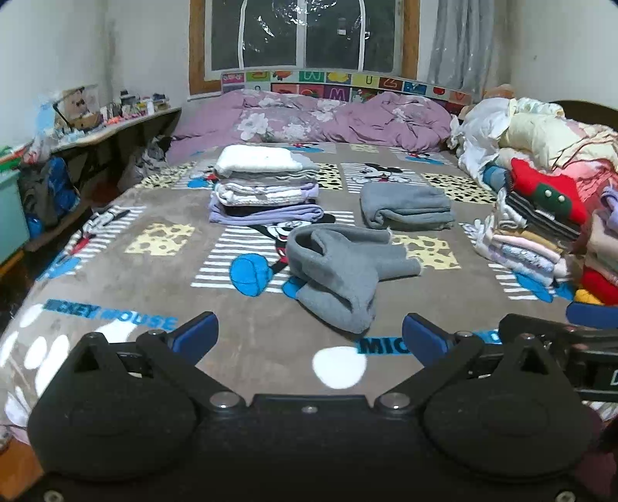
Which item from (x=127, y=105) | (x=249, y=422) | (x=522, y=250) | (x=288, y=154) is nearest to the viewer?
(x=249, y=422)

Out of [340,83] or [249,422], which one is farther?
[340,83]

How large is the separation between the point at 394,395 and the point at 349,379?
30.4 centimetres

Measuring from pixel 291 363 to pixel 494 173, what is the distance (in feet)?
3.407

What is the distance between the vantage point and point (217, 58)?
153.4cm

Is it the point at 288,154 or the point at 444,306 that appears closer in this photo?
the point at 444,306

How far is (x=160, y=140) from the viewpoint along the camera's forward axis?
5.190ft

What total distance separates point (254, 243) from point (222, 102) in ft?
4.382

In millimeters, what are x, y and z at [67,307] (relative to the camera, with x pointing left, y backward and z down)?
(448, -381, 107)

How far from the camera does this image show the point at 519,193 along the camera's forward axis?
1.504 feet

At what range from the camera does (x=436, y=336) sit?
0.338 feet

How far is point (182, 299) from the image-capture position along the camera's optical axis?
1.421 feet

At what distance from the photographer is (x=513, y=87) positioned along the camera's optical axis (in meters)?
1.263

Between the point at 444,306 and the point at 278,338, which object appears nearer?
the point at 278,338

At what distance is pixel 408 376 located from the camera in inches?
13.13

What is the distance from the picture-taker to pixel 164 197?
0.797 metres

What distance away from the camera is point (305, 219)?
0.671 m

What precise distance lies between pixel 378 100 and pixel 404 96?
0.166 meters

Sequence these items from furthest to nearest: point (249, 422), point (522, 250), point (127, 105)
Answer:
1. point (127, 105)
2. point (522, 250)
3. point (249, 422)

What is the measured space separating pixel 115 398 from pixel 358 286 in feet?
1.130

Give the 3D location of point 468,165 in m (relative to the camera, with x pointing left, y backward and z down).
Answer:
(-0.697, -1.098, -0.366)

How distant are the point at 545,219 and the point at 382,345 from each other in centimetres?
42.6

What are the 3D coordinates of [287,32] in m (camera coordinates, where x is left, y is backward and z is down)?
(0.140, -1.435, -1.359)
